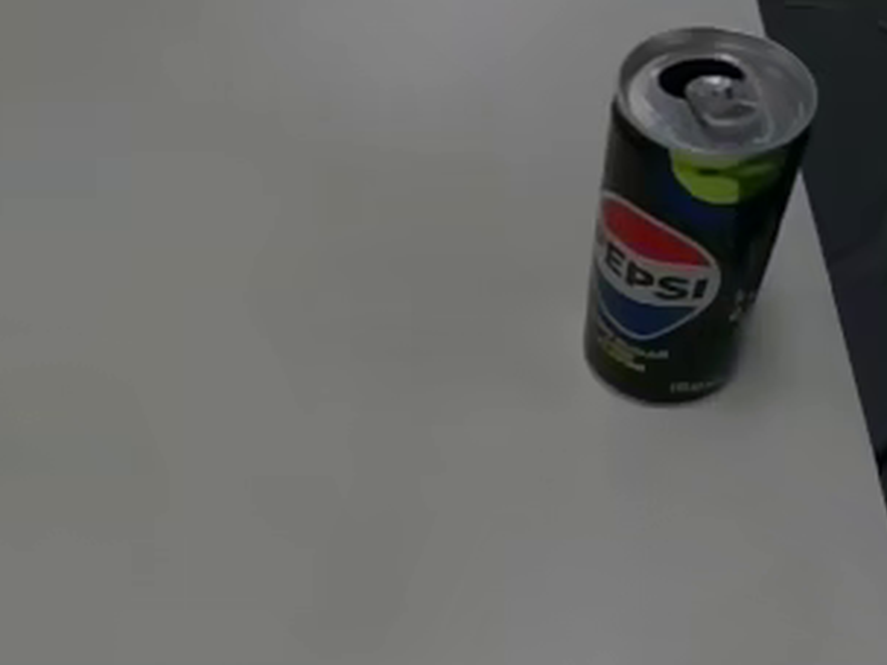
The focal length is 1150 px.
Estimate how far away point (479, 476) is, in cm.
35.2
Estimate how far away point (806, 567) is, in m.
0.334
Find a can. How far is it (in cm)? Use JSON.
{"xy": [690, 220], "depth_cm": 30.1}
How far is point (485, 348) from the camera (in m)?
0.381
